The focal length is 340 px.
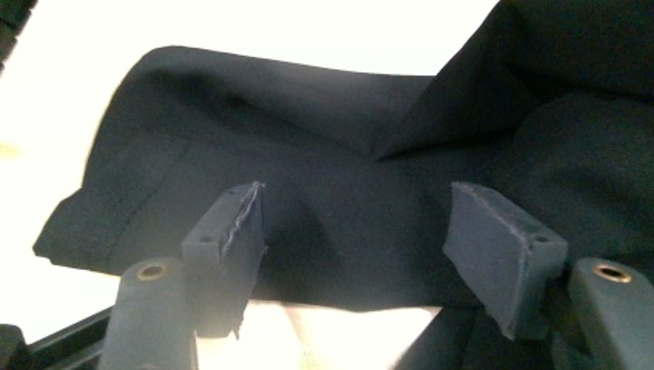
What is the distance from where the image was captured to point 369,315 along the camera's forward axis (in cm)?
11.5

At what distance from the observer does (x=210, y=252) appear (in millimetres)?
64

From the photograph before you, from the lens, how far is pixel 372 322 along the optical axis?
0.11 m
